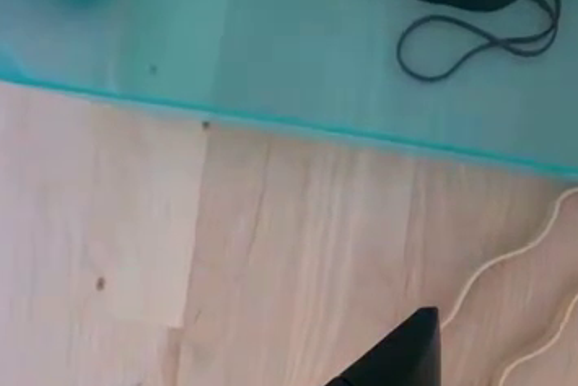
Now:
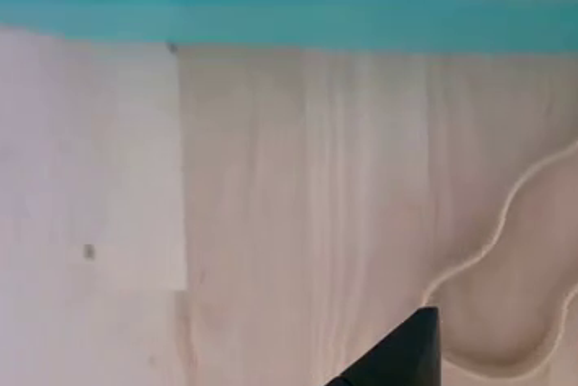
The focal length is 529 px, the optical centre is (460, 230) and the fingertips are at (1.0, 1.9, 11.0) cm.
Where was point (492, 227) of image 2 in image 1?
[452, 302]
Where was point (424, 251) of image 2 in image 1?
[393, 314]
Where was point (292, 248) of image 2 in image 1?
[279, 299]
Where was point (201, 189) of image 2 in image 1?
[208, 242]
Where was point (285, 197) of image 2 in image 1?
[281, 256]
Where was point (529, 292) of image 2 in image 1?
[477, 359]
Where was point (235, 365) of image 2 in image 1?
out of view
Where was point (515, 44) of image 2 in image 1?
[487, 162]
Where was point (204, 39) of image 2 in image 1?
[232, 124]
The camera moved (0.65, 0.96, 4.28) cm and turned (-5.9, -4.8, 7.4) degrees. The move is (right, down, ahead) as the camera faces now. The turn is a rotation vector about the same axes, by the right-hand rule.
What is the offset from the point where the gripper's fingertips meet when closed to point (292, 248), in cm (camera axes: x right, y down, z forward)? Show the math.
In image 1: (279, 299)
Lens distortion: small
Without the rotation = (279, 299) rotated by (5.9, 4.8, -7.4) degrees = (335, 262)
Parallax in x = 335 - 292 = 43 px
Pixels from centre = 335 - 460 = -125 px
Depth = (focal length · move right - pixels from centre · move ahead) / parallax = (529 · 0.65 - (-125) · 4.28) / 43 = (343.85 - (-535)) / 43 = 878.85 / 43 = 20.4 cm
Right of the camera = (x - centre x) · depth / focal length = (292 - 460) · 20.4 / 529 = -6.5 cm
Down from the camera = (y - centre y) · depth / focal length = (248 - 230) · 20.4 / 529 = 0.7 cm
Offset = (right, down, depth) - fingertips = (-6.5, 0.7, 20.4) - (1.0, 1.9, 11.0) = (-7.5, -1.2, 9.4) cm
Between the fingers? no
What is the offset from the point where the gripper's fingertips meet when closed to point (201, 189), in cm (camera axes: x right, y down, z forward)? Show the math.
In image 1: (208, 242)
Lens distortion: small
Without the rotation = (208, 242) rotated by (5.9, 4.8, -7.4) degrees = (260, 217)
Parallax in x = 260 - 201 = 59 px
Pixels from centre = 260 - 460 = -200 px
Depth = (focal length · move right - pixels from centre · move ahead) / parallax = (529 · 0.65 - (-200) · 4.28) / 59 = (343.85 - (-856)) / 59 = 1199.85 / 59 = 20.3 cm
Right of the camera = (x - centre x) · depth / focal length = (201 - 460) · 20.3 / 529 = -9.9 cm
Down from the camera = (y - centre y) · depth / focal length = (189 - 230) · 20.3 / 529 = -1.6 cm
Offset = (right, down, depth) - fingertips = (-9.9, -1.6, 20.3) - (1.0, 1.9, 11.0) = (-10.9, -3.5, 9.3) cm
Between the fingers? no
